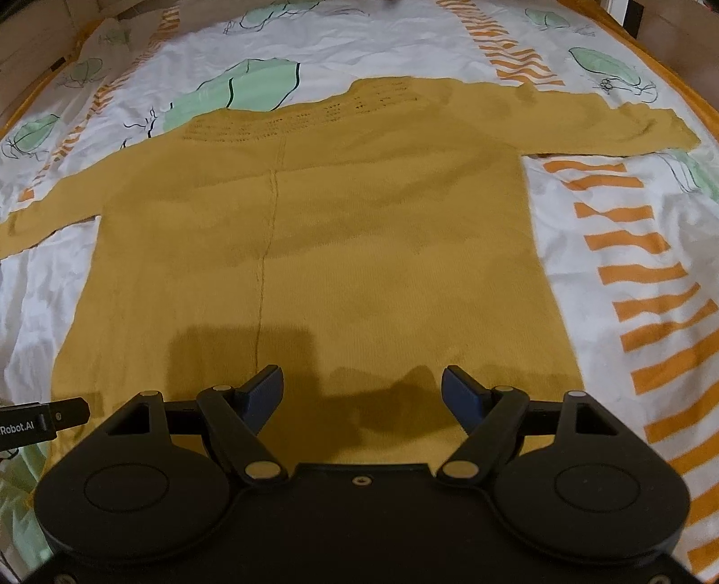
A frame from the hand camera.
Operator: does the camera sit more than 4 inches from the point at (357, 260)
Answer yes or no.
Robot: yes
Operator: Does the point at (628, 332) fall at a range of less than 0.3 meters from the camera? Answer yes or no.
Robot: yes
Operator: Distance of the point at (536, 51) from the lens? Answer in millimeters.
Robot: 382
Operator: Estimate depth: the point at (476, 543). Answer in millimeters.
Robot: 39
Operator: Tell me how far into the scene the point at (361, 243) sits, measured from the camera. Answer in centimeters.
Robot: 22.2
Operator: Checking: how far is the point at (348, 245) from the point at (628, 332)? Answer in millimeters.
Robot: 202
